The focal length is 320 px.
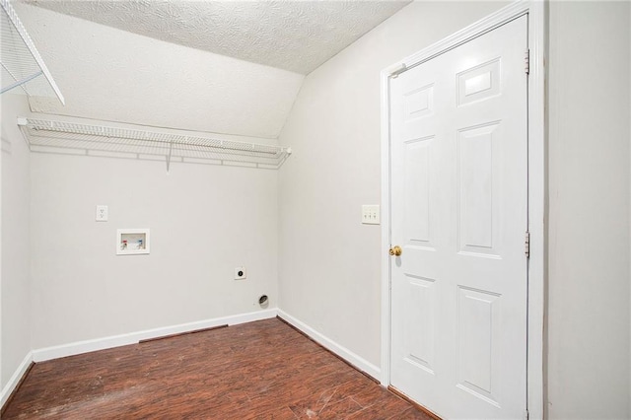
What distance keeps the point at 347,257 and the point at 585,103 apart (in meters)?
1.60

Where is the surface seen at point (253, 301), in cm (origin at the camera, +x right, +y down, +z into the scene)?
(-63, 93, 325)

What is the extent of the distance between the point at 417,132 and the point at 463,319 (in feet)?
3.36

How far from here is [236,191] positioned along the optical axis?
3.16 metres

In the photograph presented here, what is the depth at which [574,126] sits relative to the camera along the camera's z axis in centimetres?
121

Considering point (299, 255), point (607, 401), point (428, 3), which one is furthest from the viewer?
point (299, 255)

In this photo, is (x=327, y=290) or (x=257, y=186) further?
(x=257, y=186)

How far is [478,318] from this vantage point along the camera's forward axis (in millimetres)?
1523

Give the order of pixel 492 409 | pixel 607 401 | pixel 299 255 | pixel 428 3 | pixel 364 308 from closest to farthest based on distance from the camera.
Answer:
pixel 607 401 < pixel 492 409 < pixel 428 3 < pixel 364 308 < pixel 299 255

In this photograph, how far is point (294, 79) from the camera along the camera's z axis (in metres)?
2.89

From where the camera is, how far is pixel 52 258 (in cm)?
241

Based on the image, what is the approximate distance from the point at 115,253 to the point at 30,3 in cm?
175

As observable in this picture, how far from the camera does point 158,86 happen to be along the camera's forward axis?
253 cm

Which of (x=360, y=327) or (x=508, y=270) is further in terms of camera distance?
(x=360, y=327)

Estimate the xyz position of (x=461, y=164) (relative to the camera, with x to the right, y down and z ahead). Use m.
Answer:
(0.73, -0.23, 1.58)

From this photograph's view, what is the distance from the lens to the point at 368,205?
2145mm

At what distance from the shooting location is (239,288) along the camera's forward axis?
10.4 feet

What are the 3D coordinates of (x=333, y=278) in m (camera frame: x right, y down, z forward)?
(0.14, 0.54, 2.51)

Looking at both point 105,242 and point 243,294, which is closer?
point 105,242

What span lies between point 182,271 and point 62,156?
1303 mm

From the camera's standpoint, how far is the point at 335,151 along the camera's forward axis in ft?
8.15

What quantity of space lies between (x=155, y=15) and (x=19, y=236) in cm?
169

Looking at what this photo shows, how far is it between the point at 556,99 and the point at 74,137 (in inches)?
122
